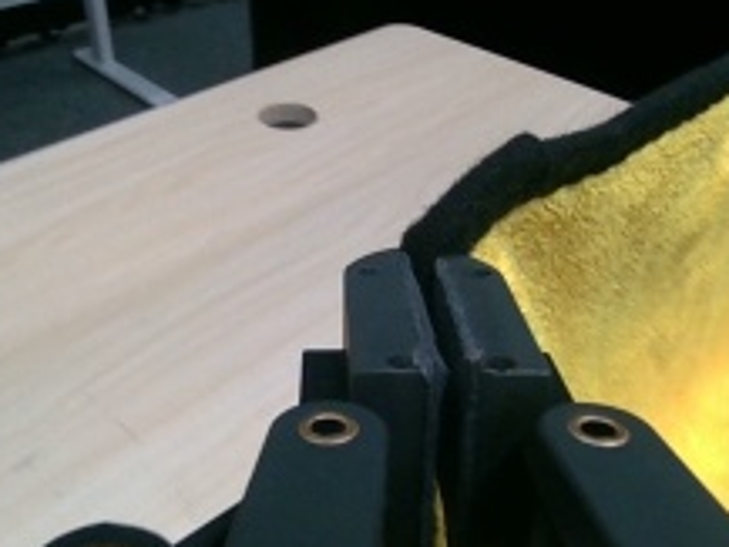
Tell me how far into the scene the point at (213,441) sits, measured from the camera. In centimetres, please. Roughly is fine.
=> 35 cm.
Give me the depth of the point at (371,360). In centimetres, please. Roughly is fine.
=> 8 cm.
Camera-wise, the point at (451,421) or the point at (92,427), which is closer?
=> The point at (451,421).
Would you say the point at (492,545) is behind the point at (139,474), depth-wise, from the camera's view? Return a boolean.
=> False
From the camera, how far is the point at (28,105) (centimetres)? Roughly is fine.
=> 208 cm.
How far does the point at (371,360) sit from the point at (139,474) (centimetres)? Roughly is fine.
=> 28 cm.
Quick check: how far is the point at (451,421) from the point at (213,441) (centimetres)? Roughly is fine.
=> 28 cm.
